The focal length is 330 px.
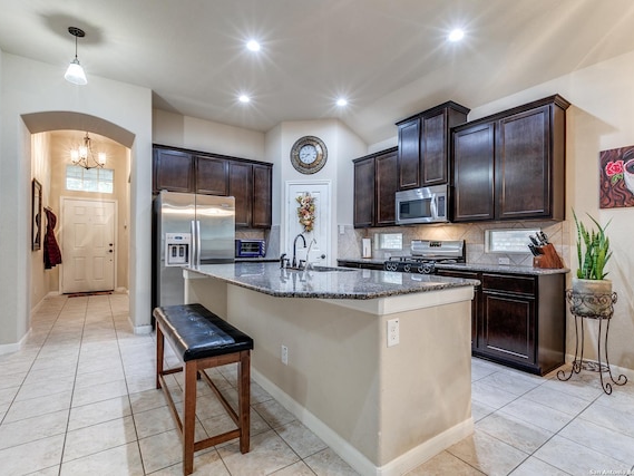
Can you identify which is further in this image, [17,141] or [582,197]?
[17,141]

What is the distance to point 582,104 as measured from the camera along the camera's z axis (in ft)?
10.1

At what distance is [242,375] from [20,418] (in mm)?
1621

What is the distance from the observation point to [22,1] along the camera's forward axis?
282cm

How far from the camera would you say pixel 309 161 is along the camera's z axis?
532 centimetres

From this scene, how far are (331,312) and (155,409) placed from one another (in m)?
1.48

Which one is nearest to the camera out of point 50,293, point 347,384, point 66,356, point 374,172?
point 347,384

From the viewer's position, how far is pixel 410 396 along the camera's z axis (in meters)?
1.71

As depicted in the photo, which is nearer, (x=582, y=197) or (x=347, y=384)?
(x=347, y=384)

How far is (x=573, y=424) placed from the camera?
2075 mm

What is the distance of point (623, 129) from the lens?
2842 mm

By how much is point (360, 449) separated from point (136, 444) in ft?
4.19

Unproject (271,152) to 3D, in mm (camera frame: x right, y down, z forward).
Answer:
(-774, -1465, 5711)

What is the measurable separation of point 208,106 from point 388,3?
3.02 metres

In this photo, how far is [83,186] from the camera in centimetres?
757

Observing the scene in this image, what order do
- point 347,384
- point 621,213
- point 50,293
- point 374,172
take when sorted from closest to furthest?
point 347,384 → point 621,213 → point 374,172 → point 50,293

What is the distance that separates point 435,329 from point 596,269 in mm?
1868

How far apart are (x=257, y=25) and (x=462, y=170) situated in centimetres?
259

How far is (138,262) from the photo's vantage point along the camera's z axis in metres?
4.30

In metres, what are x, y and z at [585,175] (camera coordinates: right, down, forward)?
(2.54, -0.59, 3.06)

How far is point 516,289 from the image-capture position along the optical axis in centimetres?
295

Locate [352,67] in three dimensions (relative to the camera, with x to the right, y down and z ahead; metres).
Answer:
(0.41, -1.93, 3.76)

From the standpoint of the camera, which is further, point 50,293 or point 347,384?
point 50,293
